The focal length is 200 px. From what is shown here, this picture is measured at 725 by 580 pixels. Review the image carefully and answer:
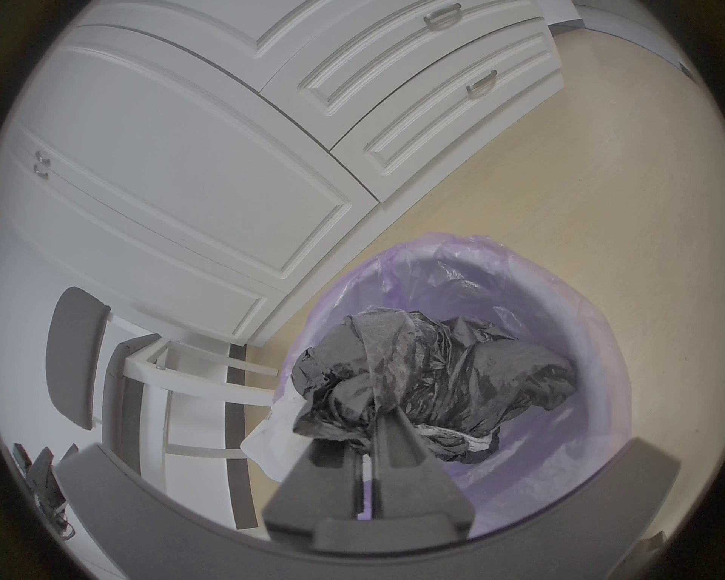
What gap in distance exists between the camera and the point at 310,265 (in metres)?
0.563

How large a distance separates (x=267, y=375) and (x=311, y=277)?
1.476ft

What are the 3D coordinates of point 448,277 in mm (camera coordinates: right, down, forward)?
(56, -8, 121)

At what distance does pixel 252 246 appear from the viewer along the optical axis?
464mm

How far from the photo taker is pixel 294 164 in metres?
0.355

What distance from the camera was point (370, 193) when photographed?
451mm

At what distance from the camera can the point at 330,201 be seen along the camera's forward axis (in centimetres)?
44.2

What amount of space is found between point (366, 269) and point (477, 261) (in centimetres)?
8.3

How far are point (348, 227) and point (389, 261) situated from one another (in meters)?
0.393

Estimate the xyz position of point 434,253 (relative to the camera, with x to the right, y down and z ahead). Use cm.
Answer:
(4.7, -2.4, 12.2)

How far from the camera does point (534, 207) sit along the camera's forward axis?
0.284 metres

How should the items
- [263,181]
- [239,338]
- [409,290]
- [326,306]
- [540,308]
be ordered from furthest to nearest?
[239,338] → [263,181] → [326,306] → [409,290] → [540,308]

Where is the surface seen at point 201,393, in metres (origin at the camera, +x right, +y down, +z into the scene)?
(-0.238, 0.152, 0.217)

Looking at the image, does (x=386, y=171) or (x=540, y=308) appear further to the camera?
(x=386, y=171)

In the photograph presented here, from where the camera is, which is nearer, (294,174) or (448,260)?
(448,260)

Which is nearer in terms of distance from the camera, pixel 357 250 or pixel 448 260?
pixel 448 260

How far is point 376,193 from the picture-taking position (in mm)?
451

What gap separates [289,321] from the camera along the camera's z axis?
731 mm

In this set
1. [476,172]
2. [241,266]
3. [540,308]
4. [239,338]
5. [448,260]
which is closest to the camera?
[540,308]

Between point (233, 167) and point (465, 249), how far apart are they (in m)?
0.451

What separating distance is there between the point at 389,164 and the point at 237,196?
35.4cm

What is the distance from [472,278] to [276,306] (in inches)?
25.74

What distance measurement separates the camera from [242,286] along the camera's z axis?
545 mm
